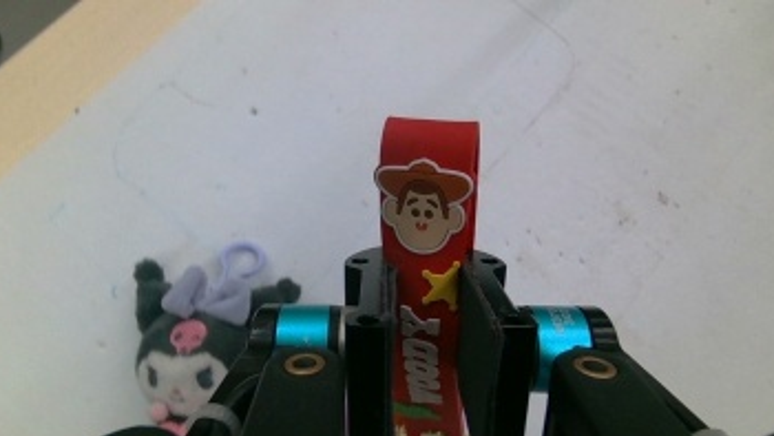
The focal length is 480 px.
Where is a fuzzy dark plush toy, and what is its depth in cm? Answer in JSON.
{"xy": [193, 313], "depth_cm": 25.5}
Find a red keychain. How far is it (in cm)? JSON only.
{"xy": [427, 271], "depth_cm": 10.5}
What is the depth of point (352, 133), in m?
0.328
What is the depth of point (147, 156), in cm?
32.2
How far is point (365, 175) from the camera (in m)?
0.321
